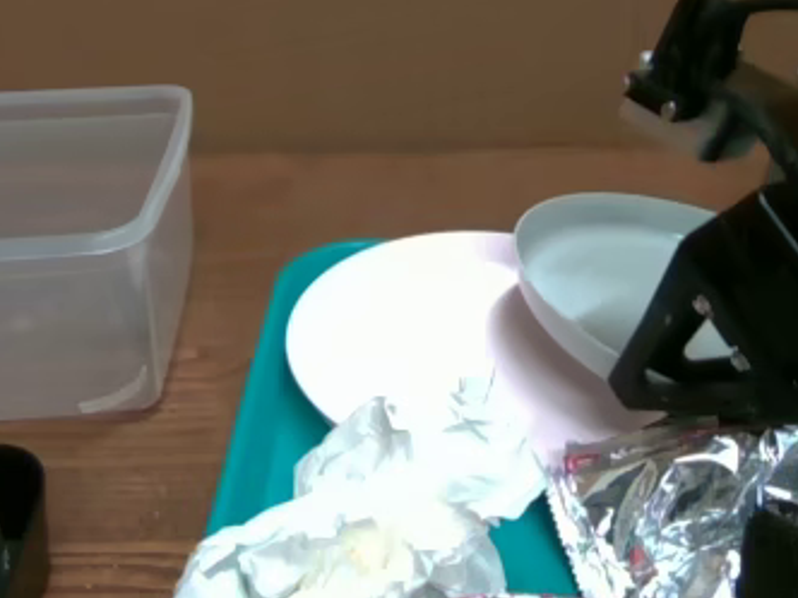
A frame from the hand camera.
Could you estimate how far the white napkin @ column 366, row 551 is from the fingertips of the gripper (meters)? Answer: Close to 0.154 m.
